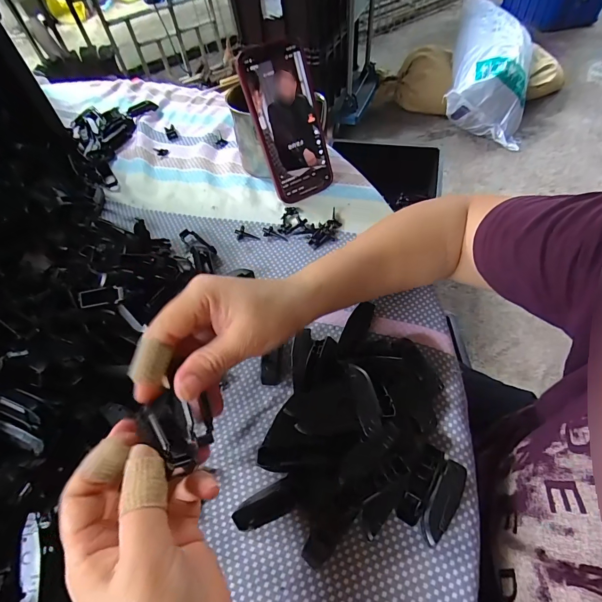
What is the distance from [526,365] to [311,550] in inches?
45.13

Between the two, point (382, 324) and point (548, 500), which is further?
point (382, 324)

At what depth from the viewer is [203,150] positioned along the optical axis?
51.3 cm

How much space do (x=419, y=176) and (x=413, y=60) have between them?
1029mm

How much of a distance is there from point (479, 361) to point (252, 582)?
1.119m

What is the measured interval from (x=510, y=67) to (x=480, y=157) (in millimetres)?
411

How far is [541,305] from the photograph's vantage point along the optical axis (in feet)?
0.902

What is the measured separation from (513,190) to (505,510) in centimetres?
174.5

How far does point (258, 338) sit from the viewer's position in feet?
0.725

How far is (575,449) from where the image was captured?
0.774 ft

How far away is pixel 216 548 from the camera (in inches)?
9.75

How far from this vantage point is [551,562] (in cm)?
23.5

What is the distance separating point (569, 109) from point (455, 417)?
7.961 feet

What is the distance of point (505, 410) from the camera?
0.491m

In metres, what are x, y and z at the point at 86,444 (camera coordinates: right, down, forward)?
(-0.158, 0.106, 0.263)

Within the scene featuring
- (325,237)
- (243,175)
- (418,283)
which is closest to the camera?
(418,283)

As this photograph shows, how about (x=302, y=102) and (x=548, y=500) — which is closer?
(x=548, y=500)

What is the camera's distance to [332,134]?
1.856m

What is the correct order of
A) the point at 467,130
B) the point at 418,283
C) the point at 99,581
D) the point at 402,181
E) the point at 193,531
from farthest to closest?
1. the point at 467,130
2. the point at 402,181
3. the point at 418,283
4. the point at 193,531
5. the point at 99,581

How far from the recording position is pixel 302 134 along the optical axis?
417 millimetres

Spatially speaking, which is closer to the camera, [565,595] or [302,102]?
[565,595]

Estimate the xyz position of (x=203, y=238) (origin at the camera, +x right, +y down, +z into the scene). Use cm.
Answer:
(-11.5, -7.4, 42.2)

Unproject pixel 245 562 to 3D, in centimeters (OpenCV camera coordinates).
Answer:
(-3.8, 17.8, 24.2)
